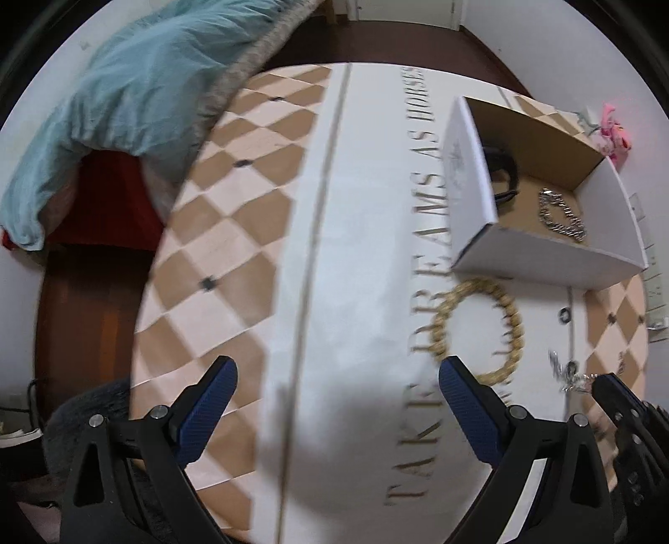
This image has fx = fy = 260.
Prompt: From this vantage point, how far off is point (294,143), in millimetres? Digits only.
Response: 220

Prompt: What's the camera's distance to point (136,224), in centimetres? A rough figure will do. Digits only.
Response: 37

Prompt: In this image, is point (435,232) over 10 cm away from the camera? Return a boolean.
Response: True

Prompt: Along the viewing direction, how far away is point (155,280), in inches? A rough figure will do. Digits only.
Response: 8

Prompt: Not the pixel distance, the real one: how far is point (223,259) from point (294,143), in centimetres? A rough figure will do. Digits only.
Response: 13

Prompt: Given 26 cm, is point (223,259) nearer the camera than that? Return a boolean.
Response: True

